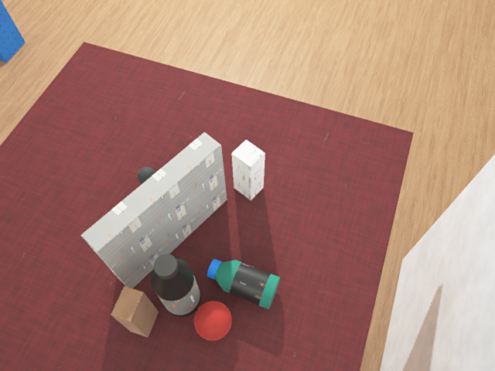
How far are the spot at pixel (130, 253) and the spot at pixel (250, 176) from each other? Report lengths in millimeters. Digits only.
225

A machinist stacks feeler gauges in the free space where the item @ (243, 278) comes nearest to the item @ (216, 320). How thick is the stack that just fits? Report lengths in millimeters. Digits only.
20

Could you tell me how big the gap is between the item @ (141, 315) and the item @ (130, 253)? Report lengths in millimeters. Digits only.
34

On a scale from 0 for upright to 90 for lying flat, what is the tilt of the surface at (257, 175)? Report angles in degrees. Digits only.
0

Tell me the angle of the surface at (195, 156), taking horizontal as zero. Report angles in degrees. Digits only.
0

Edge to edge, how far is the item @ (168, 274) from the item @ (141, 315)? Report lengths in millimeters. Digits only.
13

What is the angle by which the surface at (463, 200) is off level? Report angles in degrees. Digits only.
90

